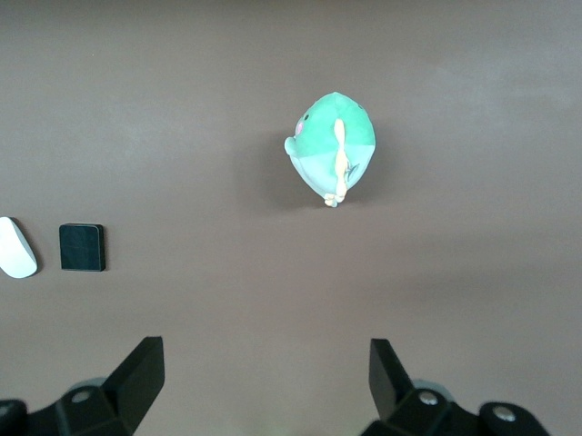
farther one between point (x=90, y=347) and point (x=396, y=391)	point (x=90, y=347)
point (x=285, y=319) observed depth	64.4 cm
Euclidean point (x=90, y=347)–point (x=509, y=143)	84.1 cm
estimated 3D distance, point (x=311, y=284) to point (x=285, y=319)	8.0 cm
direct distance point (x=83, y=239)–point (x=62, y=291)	11.6 cm
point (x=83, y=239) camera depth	61.8 cm
